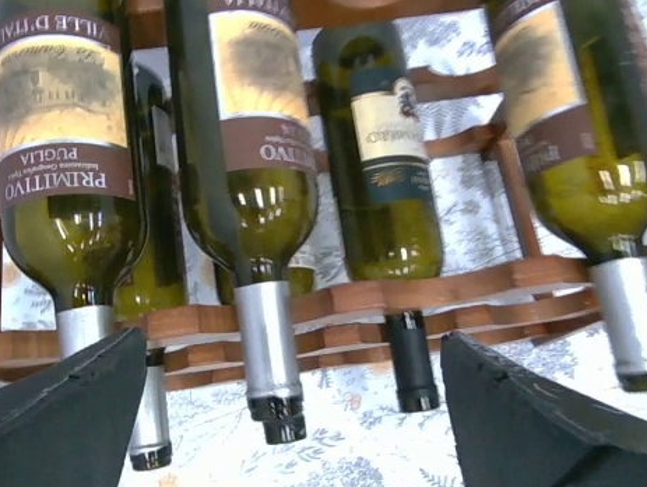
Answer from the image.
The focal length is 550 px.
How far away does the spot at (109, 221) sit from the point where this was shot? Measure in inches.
about 10.6 inches

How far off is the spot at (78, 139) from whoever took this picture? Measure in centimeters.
about 26.6 centimeters

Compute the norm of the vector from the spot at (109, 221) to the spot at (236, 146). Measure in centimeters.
about 7.5 centimeters

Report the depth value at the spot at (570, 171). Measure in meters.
about 0.287 meters

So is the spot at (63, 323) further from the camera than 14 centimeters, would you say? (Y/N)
Y

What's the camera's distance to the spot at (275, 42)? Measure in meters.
about 0.290 meters

